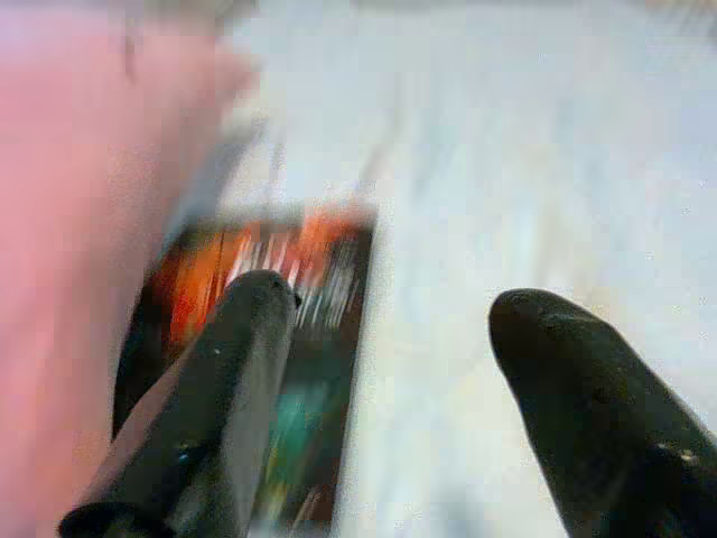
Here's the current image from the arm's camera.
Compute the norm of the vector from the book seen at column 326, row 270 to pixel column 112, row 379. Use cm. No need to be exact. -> ~14 cm
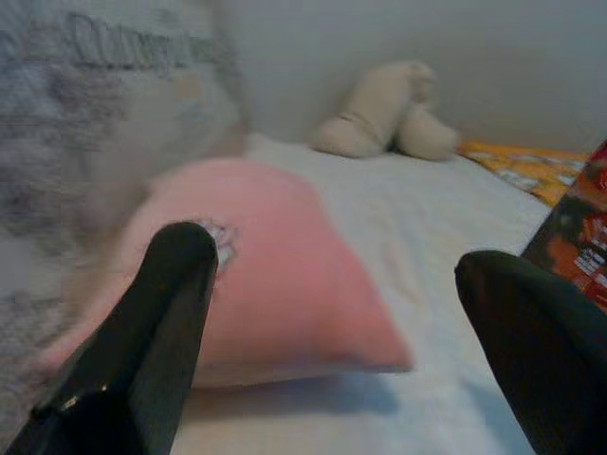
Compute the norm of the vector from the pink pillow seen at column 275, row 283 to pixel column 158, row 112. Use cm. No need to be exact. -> ~45 cm
